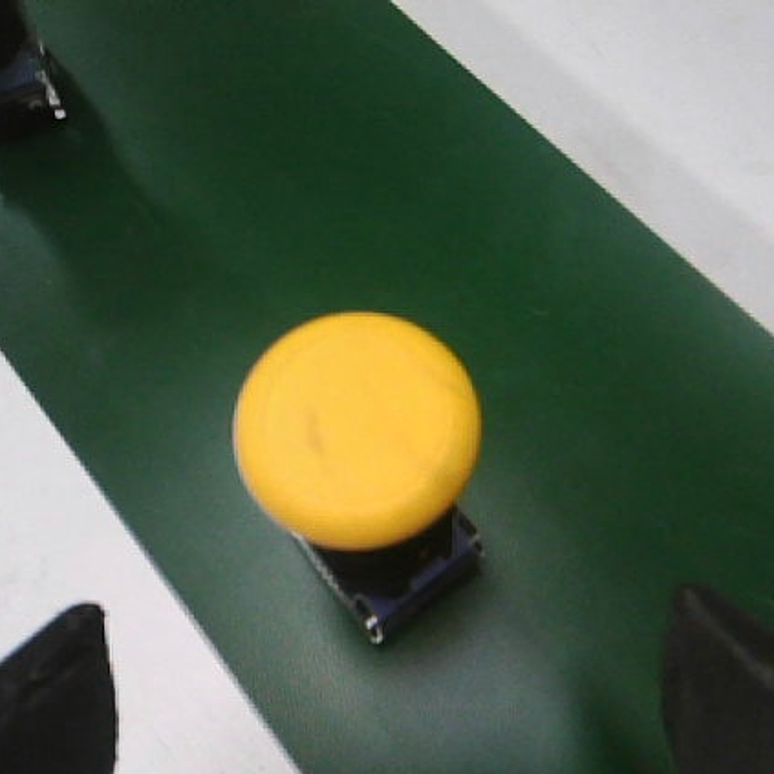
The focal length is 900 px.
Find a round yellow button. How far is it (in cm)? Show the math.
Position in the image: (357, 419)
Edge pixels: (235, 431), (480, 431)
Size in the image = 480 - 235 = 245 px
Physical size ~ 3.9 cm
Depth = focal length * physical size / size in the image = 900 * 3.9 / 245 = 14.3 cm
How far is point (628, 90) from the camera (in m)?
0.338
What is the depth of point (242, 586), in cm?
20.2
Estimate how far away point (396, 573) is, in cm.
17.8
